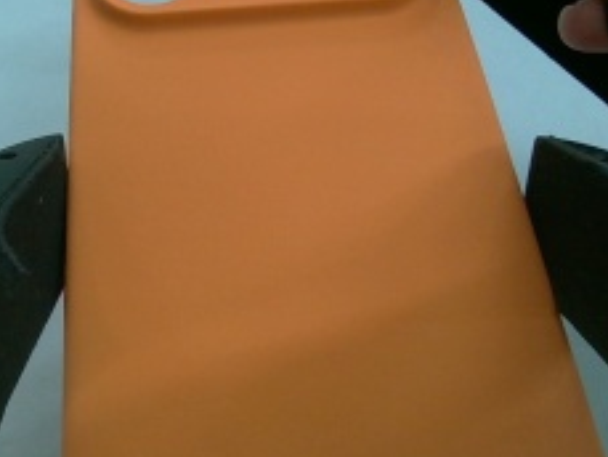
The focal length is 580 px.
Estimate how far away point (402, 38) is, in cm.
9.4
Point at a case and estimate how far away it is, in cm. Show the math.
Pixel: (298, 174)
Edge pixels: (70, 163), (508, 163)
Size in pixels = 508 - 70 = 438 px
Real size ≈ 6.6 cm
Depth = focal length × real size / size in pixels = 580 × 6.6 / 438 = 8.7 cm
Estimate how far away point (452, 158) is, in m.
0.086
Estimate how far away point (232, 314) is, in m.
0.077
